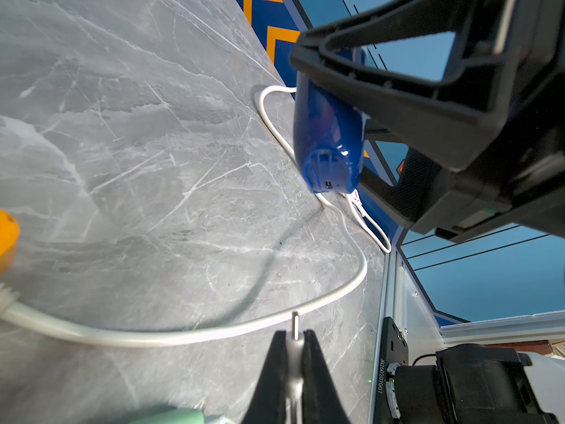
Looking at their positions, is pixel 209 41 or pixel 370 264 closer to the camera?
pixel 209 41

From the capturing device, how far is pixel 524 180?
6.9 centimetres

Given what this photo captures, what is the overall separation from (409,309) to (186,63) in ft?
1.825

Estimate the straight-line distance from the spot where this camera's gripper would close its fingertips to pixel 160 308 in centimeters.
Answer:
10.6

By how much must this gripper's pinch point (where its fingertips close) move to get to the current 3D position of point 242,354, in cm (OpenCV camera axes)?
(-3.6, 5.5, 9.3)

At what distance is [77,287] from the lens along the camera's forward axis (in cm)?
13.4

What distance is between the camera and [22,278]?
0.121m

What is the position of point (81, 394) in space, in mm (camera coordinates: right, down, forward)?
(-97, 83, 122)

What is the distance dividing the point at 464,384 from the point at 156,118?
0.387m

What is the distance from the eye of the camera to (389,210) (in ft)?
0.453

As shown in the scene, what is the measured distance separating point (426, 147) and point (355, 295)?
1.020 feet

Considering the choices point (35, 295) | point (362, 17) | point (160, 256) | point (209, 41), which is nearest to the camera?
point (362, 17)

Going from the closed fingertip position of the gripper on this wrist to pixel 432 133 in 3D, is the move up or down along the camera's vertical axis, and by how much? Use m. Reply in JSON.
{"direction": "up", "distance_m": 0.071}

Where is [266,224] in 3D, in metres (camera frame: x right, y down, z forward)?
(-0.017, 0.012, 0.261)

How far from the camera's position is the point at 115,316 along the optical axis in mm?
142

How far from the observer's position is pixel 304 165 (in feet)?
0.349

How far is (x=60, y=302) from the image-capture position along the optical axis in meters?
0.128

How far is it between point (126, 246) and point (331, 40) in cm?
16.0

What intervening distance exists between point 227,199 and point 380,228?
41.6 centimetres

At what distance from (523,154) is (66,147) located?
22.6cm

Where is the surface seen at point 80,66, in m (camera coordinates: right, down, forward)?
(-0.145, -0.098, 0.178)

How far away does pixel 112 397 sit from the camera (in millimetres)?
129

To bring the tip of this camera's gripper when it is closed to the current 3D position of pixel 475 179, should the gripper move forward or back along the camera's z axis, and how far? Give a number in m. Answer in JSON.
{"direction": "back", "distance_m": 0.018}

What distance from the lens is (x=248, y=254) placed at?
22.9 centimetres

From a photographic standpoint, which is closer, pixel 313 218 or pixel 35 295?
pixel 35 295

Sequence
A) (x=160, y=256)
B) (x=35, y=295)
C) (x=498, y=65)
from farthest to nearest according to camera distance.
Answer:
(x=160, y=256) > (x=35, y=295) > (x=498, y=65)

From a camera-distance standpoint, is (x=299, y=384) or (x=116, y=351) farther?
(x=116, y=351)
